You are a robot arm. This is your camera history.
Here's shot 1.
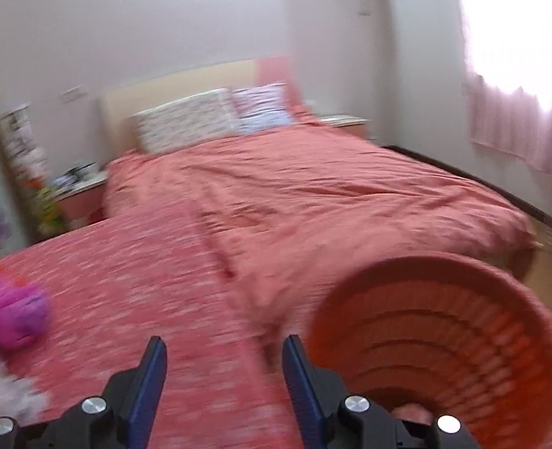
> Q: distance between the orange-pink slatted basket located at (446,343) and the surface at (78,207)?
~2.21 meters
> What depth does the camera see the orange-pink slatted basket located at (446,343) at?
~0.35 meters
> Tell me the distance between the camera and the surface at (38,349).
~0.24 meters
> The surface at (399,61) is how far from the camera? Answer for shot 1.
~2.68 meters
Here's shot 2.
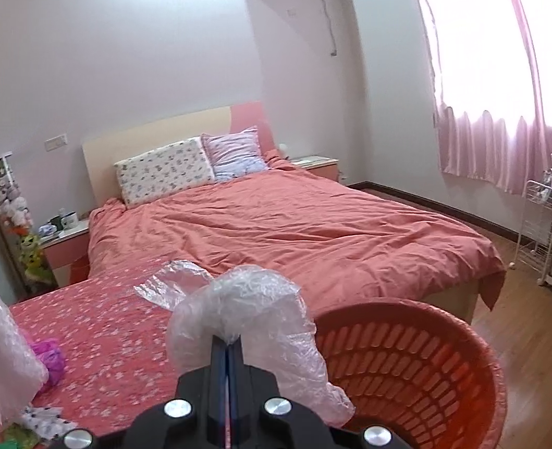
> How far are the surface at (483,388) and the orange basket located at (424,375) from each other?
~0.13 meters
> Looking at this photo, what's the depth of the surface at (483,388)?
~0.26 meters
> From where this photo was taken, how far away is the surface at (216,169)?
~2.34 meters
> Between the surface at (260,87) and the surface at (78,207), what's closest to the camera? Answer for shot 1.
The surface at (78,207)
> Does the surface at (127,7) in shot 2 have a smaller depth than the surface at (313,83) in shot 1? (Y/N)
Y
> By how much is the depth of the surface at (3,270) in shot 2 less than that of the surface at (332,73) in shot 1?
0.90 meters
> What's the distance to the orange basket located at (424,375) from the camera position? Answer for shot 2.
~0.38 meters
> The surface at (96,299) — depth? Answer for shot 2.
~0.47 meters
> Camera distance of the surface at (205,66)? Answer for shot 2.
~2.39 meters
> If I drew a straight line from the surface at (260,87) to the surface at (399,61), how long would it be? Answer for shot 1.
~1.48 meters
